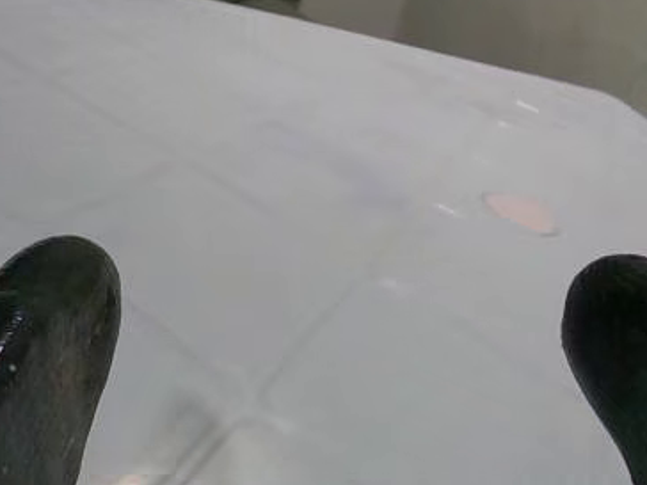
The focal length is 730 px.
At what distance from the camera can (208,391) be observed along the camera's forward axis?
0.224 metres

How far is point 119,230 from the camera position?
28.7 cm

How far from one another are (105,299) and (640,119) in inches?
32.65

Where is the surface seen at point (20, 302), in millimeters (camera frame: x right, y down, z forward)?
(-32, 6, 75)

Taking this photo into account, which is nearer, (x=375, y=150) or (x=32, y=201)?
(x=32, y=201)

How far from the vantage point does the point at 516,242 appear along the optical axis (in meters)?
0.403

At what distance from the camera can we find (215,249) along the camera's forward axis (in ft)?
0.978

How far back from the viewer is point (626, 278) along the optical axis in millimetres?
92

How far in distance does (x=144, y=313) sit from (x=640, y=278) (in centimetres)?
18.7

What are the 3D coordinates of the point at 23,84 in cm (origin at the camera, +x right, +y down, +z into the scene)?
(-16.4, -8.7, 38.6)

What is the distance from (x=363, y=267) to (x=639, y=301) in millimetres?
237

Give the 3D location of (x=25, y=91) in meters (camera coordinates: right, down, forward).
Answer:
(-0.159, -0.081, 0.377)

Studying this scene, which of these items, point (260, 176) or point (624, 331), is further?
point (260, 176)

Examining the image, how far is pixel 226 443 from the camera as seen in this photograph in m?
0.208

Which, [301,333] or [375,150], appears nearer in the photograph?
[301,333]

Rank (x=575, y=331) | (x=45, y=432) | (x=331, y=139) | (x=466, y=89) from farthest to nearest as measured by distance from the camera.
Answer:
(x=466, y=89), (x=331, y=139), (x=575, y=331), (x=45, y=432)

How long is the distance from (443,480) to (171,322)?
0.102 m

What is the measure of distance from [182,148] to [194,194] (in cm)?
5.0

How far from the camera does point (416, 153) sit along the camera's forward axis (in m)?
0.482

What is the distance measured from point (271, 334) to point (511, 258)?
17.2cm

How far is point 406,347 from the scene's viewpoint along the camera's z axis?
280 millimetres

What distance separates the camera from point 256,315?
26.7cm

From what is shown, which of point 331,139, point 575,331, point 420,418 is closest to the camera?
point 575,331
